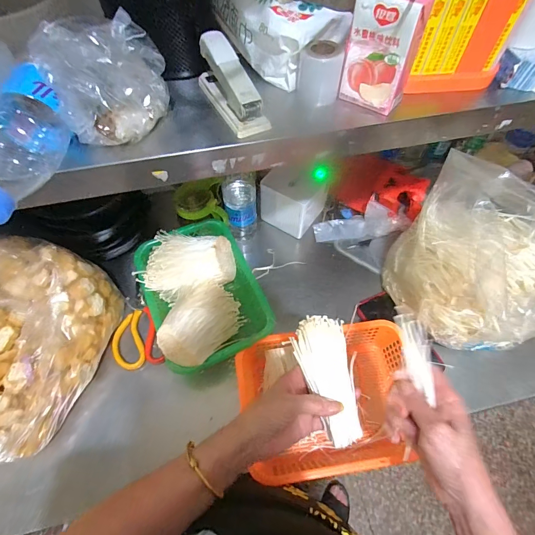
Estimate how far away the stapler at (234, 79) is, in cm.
36.6
